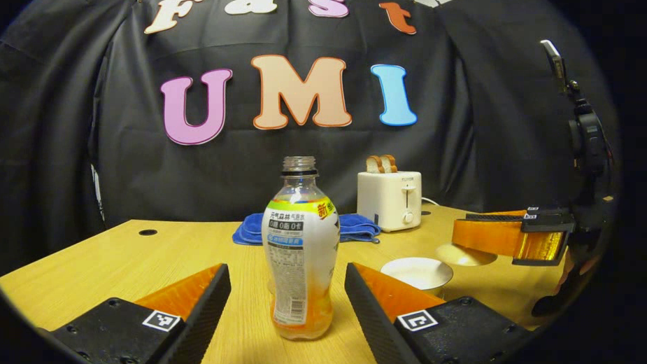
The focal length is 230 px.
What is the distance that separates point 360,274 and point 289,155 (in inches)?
26.67

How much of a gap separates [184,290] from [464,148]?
1.058 metres

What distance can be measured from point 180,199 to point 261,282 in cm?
54.4

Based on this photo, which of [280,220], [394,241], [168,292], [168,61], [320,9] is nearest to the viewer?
[168,292]

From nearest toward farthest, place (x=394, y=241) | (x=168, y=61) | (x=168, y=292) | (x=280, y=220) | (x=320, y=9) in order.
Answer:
(x=168, y=292), (x=280, y=220), (x=394, y=241), (x=168, y=61), (x=320, y=9)

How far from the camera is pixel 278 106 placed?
2.424 ft

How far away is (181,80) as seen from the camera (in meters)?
0.620

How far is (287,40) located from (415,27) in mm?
718

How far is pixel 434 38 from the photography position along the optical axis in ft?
2.749

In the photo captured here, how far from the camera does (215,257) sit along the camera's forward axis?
372 mm

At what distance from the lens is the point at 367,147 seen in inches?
33.11

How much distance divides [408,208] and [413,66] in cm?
76.0

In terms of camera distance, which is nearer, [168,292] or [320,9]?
[168,292]

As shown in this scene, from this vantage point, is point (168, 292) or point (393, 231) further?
point (393, 231)

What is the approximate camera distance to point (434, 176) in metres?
0.854

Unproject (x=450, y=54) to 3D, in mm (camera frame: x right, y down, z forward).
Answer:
(683, -700, 823)

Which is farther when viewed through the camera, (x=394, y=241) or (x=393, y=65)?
(x=393, y=65)

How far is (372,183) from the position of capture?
0.591 m

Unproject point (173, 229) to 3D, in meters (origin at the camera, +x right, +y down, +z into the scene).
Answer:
(-0.422, 0.164, 0.522)

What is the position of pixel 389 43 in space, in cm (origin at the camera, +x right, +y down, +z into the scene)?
(35.2, -73.0, 84.5)

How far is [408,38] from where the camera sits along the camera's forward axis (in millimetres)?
846

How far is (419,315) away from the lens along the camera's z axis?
0.073 m

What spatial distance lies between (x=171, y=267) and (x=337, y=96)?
812mm
